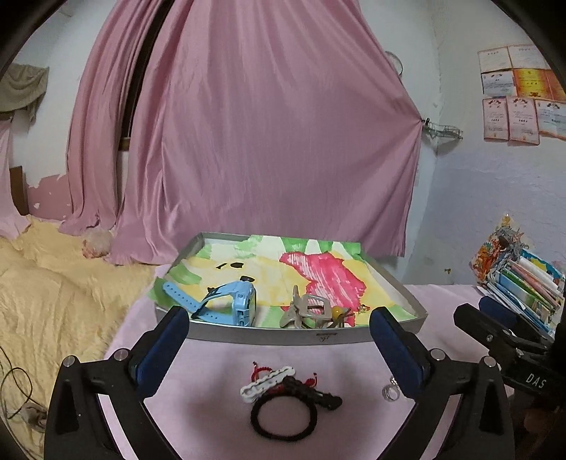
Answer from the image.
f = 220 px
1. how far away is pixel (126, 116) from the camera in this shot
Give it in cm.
Around 87.7 cm.
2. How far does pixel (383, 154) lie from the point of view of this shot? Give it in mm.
Around 1011 mm.
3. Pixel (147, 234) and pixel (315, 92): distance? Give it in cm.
Around 101.1 cm.
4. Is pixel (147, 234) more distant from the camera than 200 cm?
No.
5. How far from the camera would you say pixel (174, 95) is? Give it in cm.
Around 73.1 cm.
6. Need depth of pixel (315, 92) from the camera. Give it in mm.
Around 875 mm.
